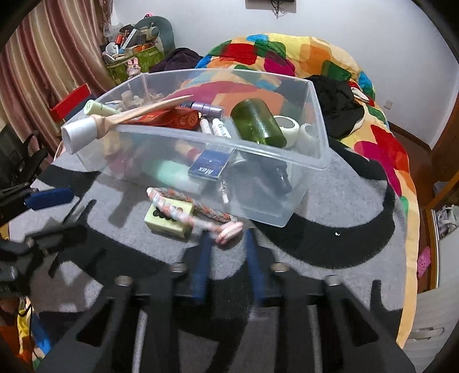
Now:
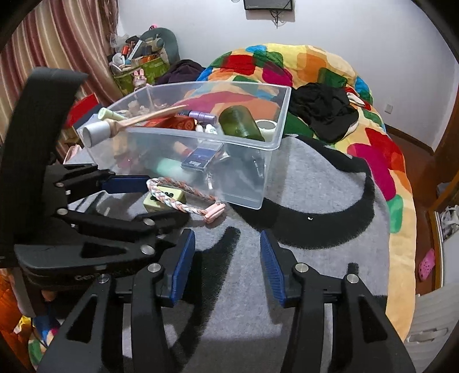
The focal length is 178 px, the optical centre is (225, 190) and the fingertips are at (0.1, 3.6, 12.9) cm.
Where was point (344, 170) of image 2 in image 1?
[366, 176]
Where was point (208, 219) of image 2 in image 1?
[222, 238]
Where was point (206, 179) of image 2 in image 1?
[220, 190]
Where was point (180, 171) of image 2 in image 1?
[187, 180]
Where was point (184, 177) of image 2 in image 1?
[191, 187]
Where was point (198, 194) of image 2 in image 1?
[208, 211]
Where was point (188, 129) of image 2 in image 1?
[192, 124]
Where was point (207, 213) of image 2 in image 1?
[222, 231]
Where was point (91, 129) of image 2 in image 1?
[73, 130]
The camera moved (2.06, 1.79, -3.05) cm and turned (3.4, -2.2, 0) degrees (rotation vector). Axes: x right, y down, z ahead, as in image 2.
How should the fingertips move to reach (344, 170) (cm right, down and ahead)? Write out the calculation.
In image 1: (366, 176)
Lens distortion: too large to triangulate
Depth ≈ 17.8 cm
Right of the camera ≈ 14.4 cm
Down from the camera ≈ -2.5 cm
Offset = (right, down, depth) − fingertips = (14.4, -2.5, 17.8) − (0.1, 3.6, 12.9) = (14.3, -6.1, 4.9) cm
If I closed now, would that point be between the fingertips? no
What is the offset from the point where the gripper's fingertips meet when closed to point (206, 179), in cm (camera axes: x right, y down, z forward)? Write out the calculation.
In image 1: (220, 190)
Lens distortion: small
Without the rotation = (220, 190) rotated by (-3.4, 2.2, 0) degrees = (227, 201)
Shift in y = 201 − 179 = 22 px
Pixels from centre = 201 − 190 = 11 px
Depth = (focal length × move down − pixels from centre × move ahead) ÷ shift = (178 × 1.79 − 11 × (-3.05)) ÷ 22 = (318.62 − (-33.55)) ÷ 22 = 352.17 ÷ 22 = 16.0 cm
Right of the camera = (x − centre x) × depth ÷ focal length = (206 − 225) × 16.0 ÷ 178 = -1.7 cm
Down from the camera = (y − centre y) × depth ÷ focal length = (179 − 190) × 16.0 ÷ 178 = -1.0 cm
Offset = (right, down, depth) − fingertips = (-1.7, -1.0, 16.0) − (0.1, 3.6, 12.9) = (-1.8, -4.6, 3.1) cm
If I closed now, would that point be between the fingertips? no
